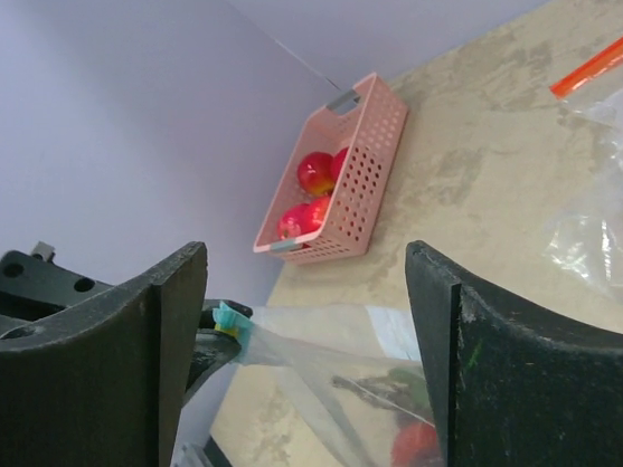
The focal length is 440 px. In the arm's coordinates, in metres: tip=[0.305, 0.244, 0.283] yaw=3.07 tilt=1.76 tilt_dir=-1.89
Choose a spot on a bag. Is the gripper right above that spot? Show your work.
Bag: pixel (606, 235)
Where the gripper would land: right of the picture
Gap right in the picture ≈ 0.052 m (measured parallel to the ground, though from here the point appears left of the landing spot)
Gap up in the picture ≈ 0.155 m
Picture right, in the arm's axes = (cos(yaw), sin(yaw)) = (cos(3.07), sin(3.07)) = (-0.997, 0.072)
Picture up, in the arm's axes = (-sin(yaw), cos(yaw)) = (-0.072, -0.997)
Move = gap right · picture right + gap up · picture up = 0.052 · (-0.997, 0.072) + 0.155 · (-0.072, -0.997) = (-0.063, -0.151) m
Goal = tip + move = (0.305, 0.244) + (-0.063, -0.151) = (0.242, 0.093) m
Distance to move = √((-0.063)² + (-0.151)²) = 0.164 m
Lined up (within 0.02 m)? 0.164 ≥ 0.02, so no
